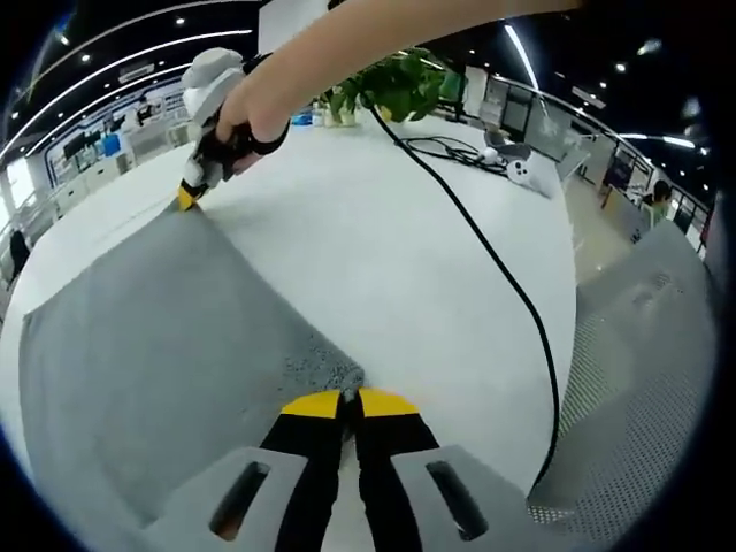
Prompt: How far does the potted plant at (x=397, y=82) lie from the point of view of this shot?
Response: 46.8 centimeters.

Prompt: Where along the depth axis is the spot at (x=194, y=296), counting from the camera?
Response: 15.7 centimeters.

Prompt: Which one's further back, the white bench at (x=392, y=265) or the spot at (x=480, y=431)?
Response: The white bench at (x=392, y=265).

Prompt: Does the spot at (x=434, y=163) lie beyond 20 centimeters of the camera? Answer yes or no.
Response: Yes.

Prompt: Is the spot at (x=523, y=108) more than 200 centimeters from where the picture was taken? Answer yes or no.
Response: Yes.

